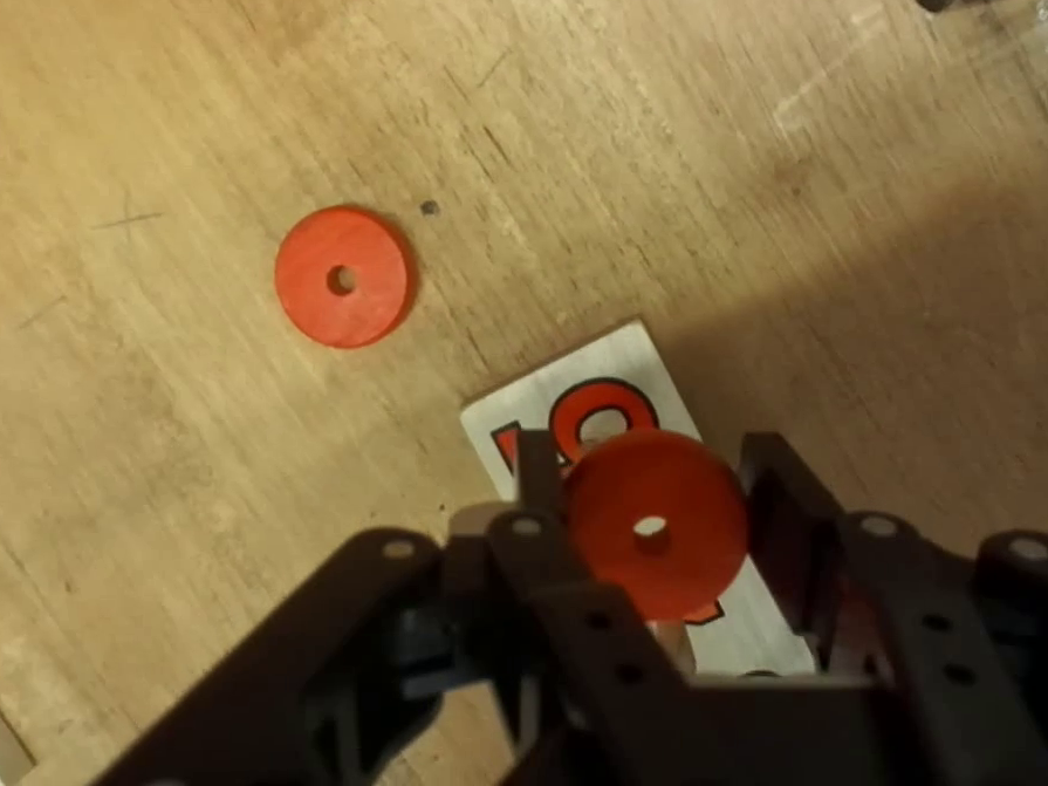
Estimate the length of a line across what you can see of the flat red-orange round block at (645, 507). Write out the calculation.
Actual size ~ 3.6 cm
Edge pixels: (584, 454), (732, 581)
Size in the image = sqrt((732 - 584)**2 + (581 - 454)**2) = 195 px
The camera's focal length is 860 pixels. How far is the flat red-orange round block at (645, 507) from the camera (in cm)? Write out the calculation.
Distance = focal length * actual size / size in the image = 860 * 3.6 / 195 = 15.9 cm
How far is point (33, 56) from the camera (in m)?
0.231
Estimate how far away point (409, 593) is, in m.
0.111
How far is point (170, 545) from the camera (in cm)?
25.2
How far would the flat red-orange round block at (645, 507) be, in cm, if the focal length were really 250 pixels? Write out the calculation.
Distance = focal length * actual size / size in the image = 250 * 3.6 / 195 = 4.6 cm
